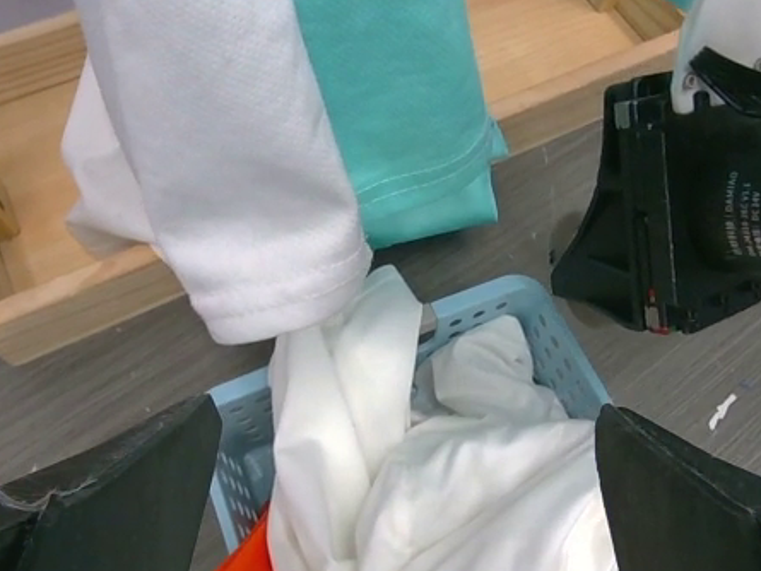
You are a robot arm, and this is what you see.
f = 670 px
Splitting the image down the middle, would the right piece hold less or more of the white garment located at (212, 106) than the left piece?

less

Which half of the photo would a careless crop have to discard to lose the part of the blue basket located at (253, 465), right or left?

left

